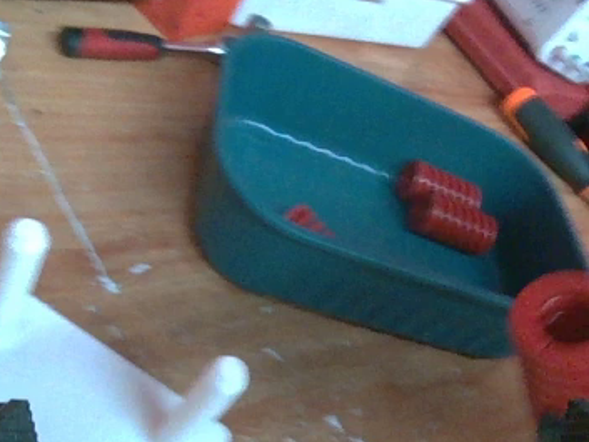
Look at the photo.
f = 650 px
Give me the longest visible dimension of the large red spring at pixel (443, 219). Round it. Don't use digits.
six centimetres
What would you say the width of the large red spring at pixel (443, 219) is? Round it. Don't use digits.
three centimetres
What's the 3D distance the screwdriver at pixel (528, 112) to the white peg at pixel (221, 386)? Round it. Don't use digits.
forty-nine centimetres
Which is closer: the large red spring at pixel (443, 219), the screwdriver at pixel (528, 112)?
the large red spring
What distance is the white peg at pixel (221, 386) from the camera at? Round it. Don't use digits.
twenty-one centimetres
